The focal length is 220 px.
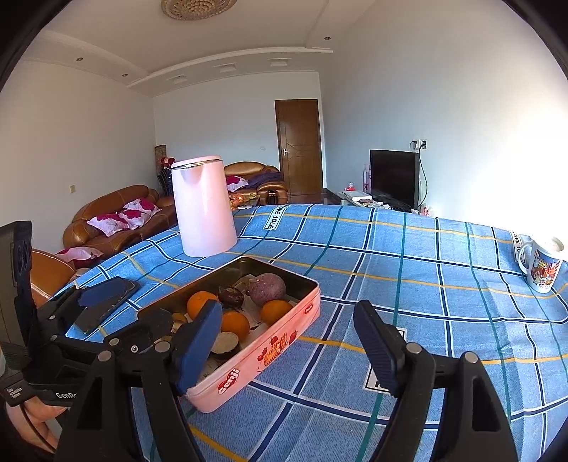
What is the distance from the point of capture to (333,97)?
10.034 ft

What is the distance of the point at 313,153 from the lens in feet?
13.72

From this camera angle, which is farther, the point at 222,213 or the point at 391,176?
the point at 391,176

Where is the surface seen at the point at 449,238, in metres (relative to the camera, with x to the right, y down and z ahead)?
(0.337, -0.014, 0.361)

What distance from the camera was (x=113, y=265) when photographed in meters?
0.38

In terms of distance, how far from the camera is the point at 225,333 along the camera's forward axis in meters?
0.21

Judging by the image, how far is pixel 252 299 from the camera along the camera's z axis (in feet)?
0.89

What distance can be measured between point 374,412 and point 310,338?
117mm

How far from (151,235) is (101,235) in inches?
23.57

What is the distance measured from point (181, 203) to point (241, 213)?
208 mm

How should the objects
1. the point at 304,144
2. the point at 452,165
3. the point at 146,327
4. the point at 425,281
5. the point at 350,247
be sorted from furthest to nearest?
the point at 304,144
the point at 452,165
the point at 350,247
the point at 425,281
the point at 146,327

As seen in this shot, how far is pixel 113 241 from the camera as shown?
5.003 feet

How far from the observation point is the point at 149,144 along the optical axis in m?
3.35

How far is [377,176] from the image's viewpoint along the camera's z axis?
191.5 cm

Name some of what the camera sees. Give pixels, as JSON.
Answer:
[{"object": "printed mug", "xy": [543, 265]}]

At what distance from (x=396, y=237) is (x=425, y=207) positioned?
133.0cm

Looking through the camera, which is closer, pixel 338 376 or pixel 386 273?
pixel 338 376

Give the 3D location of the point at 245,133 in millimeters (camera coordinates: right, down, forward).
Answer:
(-806, -2159, 3795)
